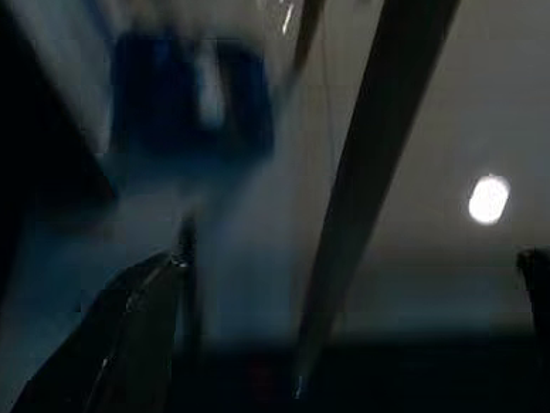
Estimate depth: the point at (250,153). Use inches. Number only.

40.2

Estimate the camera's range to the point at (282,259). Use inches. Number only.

35.9

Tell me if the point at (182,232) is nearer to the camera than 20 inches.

no

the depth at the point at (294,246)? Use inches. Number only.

36.3

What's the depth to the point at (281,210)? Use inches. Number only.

37.7

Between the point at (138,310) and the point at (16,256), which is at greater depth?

point at (16,256)

